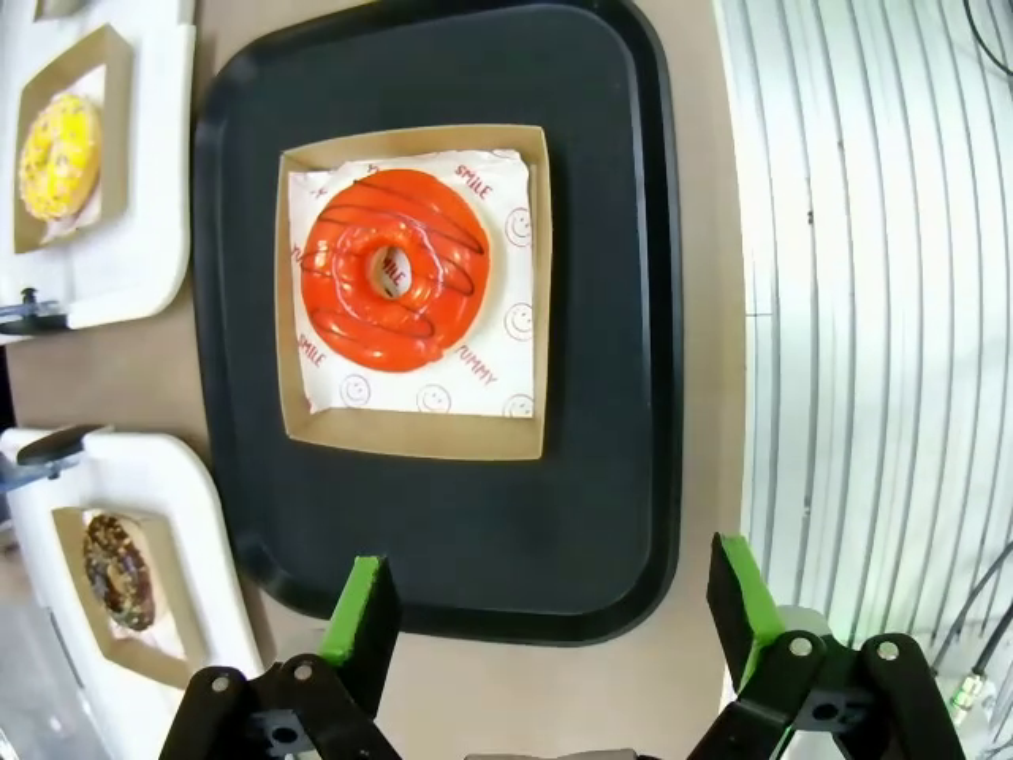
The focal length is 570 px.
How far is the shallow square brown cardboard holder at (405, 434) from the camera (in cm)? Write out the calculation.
Real size ~ 15.8 cm
Opposite edges: (413, 129), (413, 455)
Size in the image = 455 - 129 = 326 px
Distance = focal length * real size / size in the image = 570 * 15.8 / 326 = 27.6 cm
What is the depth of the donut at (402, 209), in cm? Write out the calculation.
Real size ~ 9.2 cm
Opposite edges: (350, 360), (439, 181)
Size in the image = sqrt((439 - 350)**2 + (360 - 181)**2) = 200 px
Distance = focal length * real size / size in the image = 570 * 9.2 / 200 = 26.2 cm
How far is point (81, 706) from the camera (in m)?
0.421
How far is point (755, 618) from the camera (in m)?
0.098
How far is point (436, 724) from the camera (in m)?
0.331
